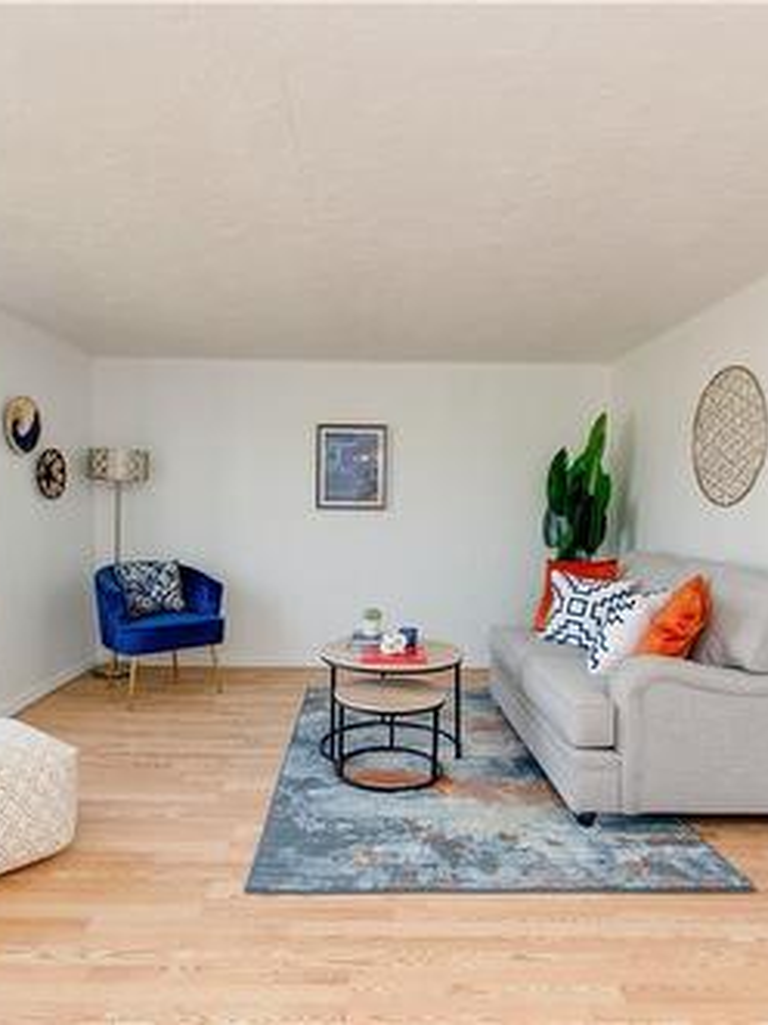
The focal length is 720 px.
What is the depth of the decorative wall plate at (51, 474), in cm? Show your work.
Edge pixels: (51, 447), (51, 501)
Actual size ~ 33.2 cm
Size in pixels = 501 - 447 = 54 px
Depth = focal length * actual size / size in pixels = 720 * 33.2 / 54 = 442.7 cm
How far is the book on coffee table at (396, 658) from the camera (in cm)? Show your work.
Edge pixels: (358, 658), (427, 658)
Actual size ~ 31.7 cm
Size in pixels = 427 - 358 = 69 px
Depth = focal length * actual size / size in pixels = 720 * 31.7 / 69 = 330.8 cm
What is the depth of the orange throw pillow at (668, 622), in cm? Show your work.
Edge pixels: (702, 575), (660, 657)
Actual size ~ 36.4 cm
Size in pixels = sqrt((702 - 660)**2 + (657 - 575)**2) = 92 px
Depth = focal length * actual size / size in pixels = 720 * 36.4 / 92 = 284.9 cm
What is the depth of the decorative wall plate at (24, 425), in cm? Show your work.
Edge pixels: (22, 396), (22, 455)
Actual size ~ 33.4 cm
Size in pixels = 455 - 396 = 59 px
Depth = focal length * actual size / size in pixels = 720 * 33.4 / 59 = 407.6 cm
